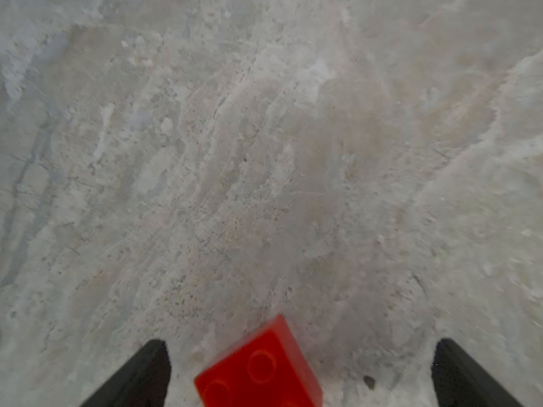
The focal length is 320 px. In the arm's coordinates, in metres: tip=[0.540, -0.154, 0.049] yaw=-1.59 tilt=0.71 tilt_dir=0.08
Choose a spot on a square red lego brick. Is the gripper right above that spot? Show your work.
Square red lego brick: at (260, 389)
Spot straight below the gripper: (308, 330)
Gap right in the image ≈ -0.014 m
Gap up in the image ≈ -0.013 m
Image right, in the arm's axes = (cos(yaw), sin(yaw)) = (cos(-1.59), sin(-1.59)) = (-0.019, -1.000)
Image up, in the arm's axes = (-sin(yaw), cos(yaw)) = (1.000, -0.019)
Move = gap right × image right + gap up × image up = -0.014 × (-0.019, -1.000) + (-0.013) × (1.000, -0.019) = (-0.013, 0.014) m
New position = tip + move = (0.540, -0.154) + (-0.013, 0.014) = (0.527, -0.140) m
Distance to move = √((-0.013)² + 0.014²) = 0.019 m
Lined up (within 0.02 m)? 0.019 < 0.02, so yes
